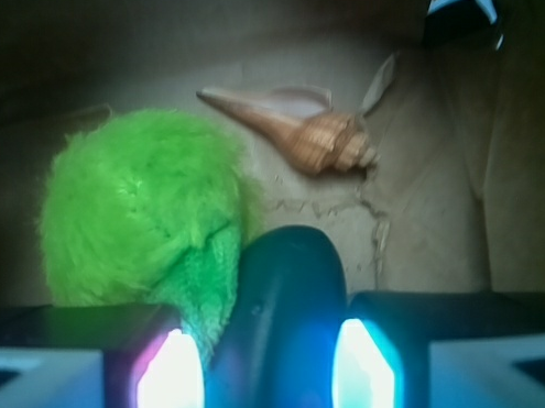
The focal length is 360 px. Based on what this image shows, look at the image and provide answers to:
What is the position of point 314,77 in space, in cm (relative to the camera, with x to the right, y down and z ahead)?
(2.0, -6.1, 17.6)

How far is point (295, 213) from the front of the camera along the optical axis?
0.555 feet

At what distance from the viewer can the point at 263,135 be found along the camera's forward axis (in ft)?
0.559

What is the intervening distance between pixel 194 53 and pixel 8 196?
111 millimetres

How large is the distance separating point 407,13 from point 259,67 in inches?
2.93

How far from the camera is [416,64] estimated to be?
0.177 m

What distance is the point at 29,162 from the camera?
0.528 feet

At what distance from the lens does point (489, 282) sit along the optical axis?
0.160 m

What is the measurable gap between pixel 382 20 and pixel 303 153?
7.9 cm

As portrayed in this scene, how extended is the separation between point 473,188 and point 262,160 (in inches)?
3.89

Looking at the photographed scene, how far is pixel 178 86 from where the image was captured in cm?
17.1

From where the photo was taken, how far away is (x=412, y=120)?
0.175 m

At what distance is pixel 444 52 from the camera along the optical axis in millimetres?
171

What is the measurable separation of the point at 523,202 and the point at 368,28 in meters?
0.107

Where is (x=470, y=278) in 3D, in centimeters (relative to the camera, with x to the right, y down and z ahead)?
(9.0, 3.4, 16.6)

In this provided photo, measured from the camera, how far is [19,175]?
0.524ft

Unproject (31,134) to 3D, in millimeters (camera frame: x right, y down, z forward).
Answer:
(-115, -33, 162)

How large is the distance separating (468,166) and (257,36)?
11.7cm
